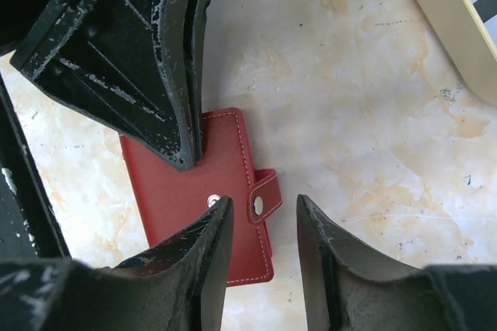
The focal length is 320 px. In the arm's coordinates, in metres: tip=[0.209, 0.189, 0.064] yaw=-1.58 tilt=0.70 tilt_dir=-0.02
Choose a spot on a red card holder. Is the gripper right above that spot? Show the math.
Red card holder: at (175, 194)
Where the gripper would land: (264, 188)
Error right in the image ≈ -0.054 m
Error up in the image ≈ -0.007 m
Image right, in the arm's axes = (cos(yaw), sin(yaw)) = (cos(-1.58), sin(-1.58)) = (-0.009, -1.000)
Image up, in the arm's axes = (-sin(yaw), cos(yaw)) = (1.000, -0.009)
Move = error right × image right + error up × image up = -0.054 × (-0.009, -1.000) + (-0.007) × (1.000, -0.009) = (-0.007, 0.054) m
Goal = tip + move = (0.209, 0.189) + (-0.007, 0.054) = (0.202, 0.243) m
Length of the move = √((-0.007)² + 0.054²) = 0.054 m
Lined up (within 0.02 m)? 0.054 ≥ 0.02, so no
